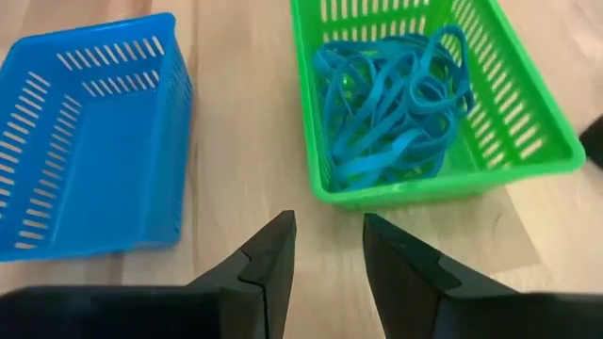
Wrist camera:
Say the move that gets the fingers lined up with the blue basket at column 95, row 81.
168 mm to the left, 37 mm up
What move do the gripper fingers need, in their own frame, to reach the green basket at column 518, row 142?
99 mm to the right, 14 mm up, 52 mm forward
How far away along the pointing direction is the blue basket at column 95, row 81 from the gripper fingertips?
143 mm
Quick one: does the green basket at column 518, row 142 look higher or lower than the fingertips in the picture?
higher
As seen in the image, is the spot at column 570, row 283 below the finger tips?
yes
